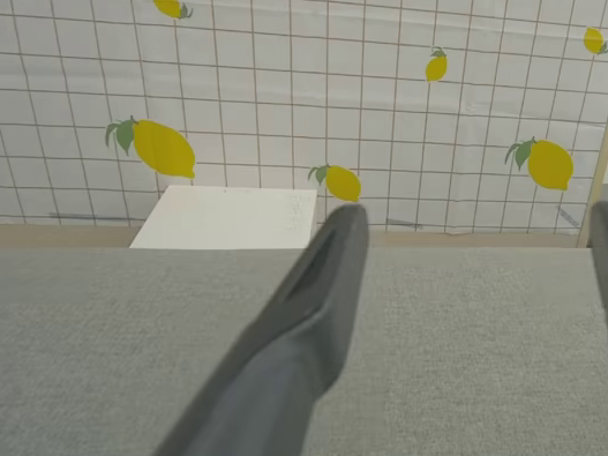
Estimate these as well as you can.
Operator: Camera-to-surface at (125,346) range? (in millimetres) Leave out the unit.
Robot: 321
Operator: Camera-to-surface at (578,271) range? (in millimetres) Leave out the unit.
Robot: 344
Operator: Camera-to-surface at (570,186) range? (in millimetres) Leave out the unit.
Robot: 840
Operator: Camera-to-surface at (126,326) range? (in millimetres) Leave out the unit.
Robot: 334
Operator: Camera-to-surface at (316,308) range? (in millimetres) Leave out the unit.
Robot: 89
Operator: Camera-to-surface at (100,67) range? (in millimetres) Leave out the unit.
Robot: 814
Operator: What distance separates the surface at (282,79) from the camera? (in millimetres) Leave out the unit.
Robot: 798
